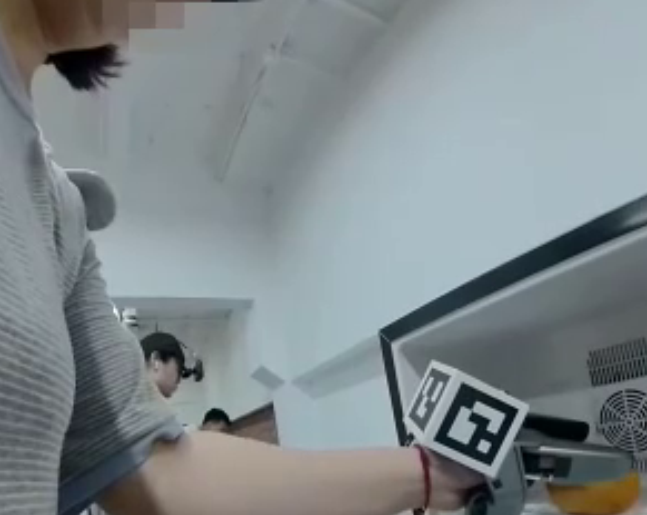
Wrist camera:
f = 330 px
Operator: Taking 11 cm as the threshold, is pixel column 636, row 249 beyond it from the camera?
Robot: Yep.
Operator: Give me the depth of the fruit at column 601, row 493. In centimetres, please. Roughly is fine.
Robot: About 18 cm.
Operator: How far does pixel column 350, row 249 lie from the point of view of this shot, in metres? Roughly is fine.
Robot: About 1.75 m.
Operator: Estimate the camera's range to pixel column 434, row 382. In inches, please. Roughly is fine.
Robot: About 10 in.
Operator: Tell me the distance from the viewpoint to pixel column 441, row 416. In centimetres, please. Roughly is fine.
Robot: About 21 cm.
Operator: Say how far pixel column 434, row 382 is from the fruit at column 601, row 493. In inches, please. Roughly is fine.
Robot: About 8 in.
